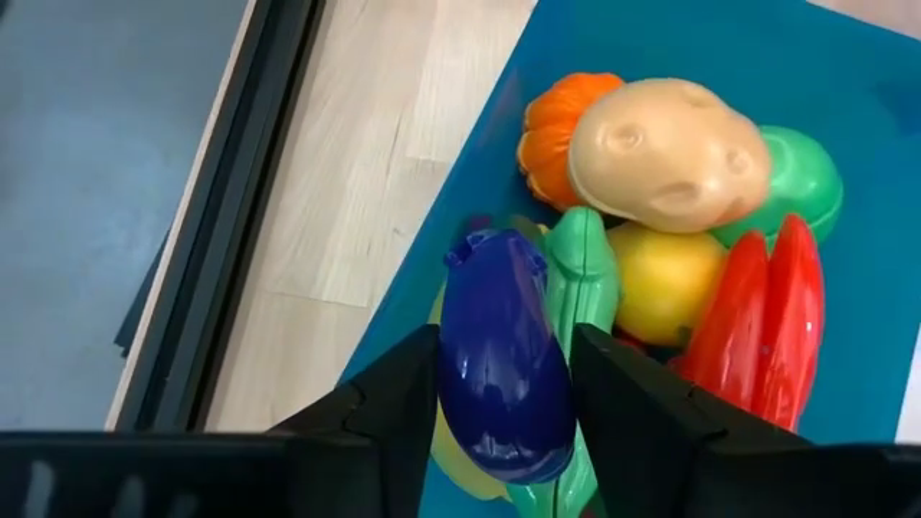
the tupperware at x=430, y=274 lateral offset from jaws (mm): left 19
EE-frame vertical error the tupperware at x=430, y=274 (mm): up 11
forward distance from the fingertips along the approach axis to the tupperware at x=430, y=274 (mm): 17
